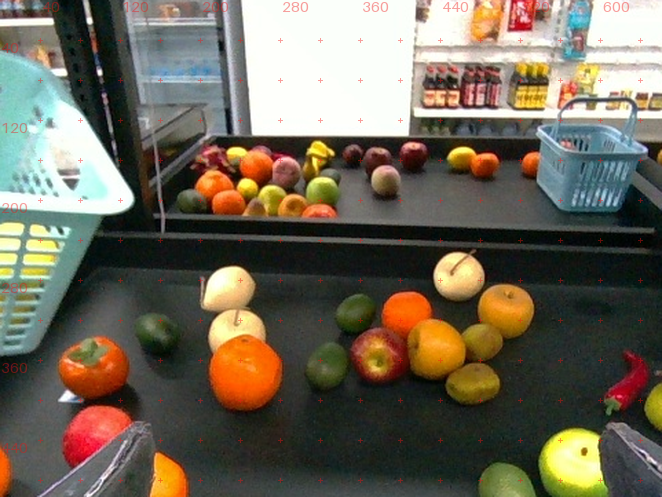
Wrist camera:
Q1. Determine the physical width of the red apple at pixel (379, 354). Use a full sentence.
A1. The width across the red apple at pixel (379, 354) works out to 8.0 centimeters.

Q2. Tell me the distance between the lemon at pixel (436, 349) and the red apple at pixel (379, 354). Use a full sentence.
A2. Measured in 3D, the distance from the lemon at pixel (436, 349) to the red apple at pixel (379, 354) is 8.3 centimeters.

